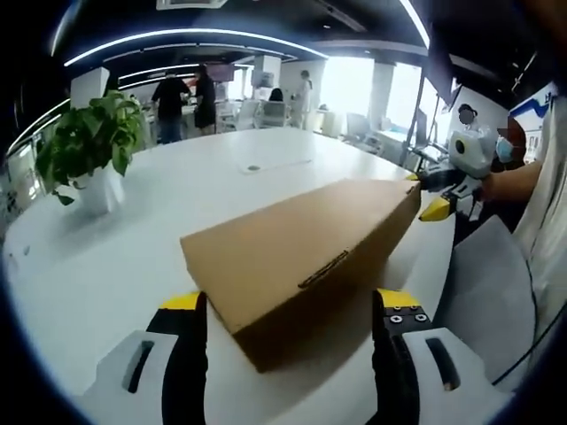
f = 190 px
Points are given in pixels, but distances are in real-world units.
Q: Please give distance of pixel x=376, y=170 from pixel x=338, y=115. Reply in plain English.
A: Approximately 14.5 ft.
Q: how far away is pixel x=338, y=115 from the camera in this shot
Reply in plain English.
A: 14.3 ft from the camera.
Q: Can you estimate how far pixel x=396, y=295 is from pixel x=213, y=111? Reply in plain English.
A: About 9.7 ft, straight-line.
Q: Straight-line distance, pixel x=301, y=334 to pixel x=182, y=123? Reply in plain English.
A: 10.4 ft
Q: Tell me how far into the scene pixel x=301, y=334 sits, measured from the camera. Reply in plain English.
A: 0.6 ft.
